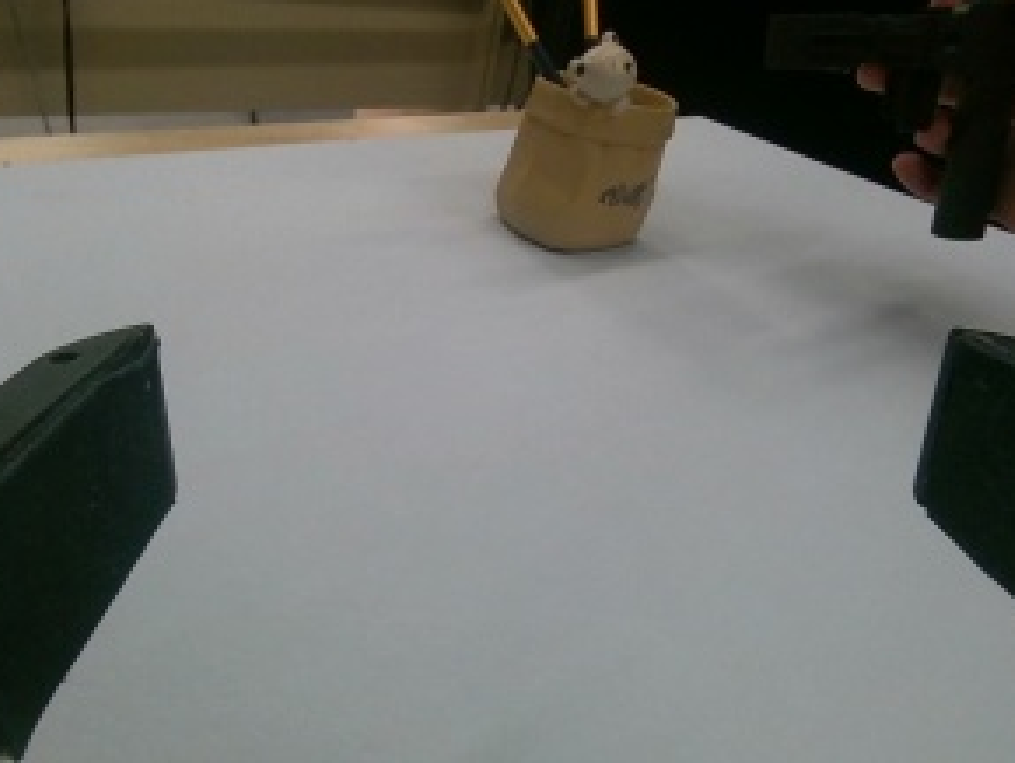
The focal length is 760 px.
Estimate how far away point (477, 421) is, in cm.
26.0
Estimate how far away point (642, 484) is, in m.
0.25
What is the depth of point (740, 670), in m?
0.19
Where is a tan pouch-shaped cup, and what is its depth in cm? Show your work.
Location: (575, 187)
Opposite edges: (515, 139), (655, 186)
Size in the image = √((655 − 515)² + (186 − 139)²) = 148 px
Real size ≈ 7.6 cm
Distance from the camera = focal length × real size / size in the image = 760 × 7.6 / 148 = 39.0 cm
